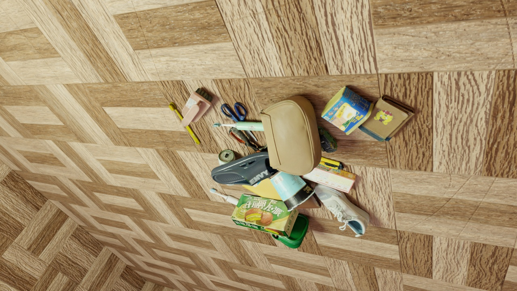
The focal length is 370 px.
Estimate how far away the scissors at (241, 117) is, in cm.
113.2
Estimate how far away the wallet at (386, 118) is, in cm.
89.7
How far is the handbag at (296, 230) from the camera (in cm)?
141.4
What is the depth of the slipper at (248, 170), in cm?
121.8
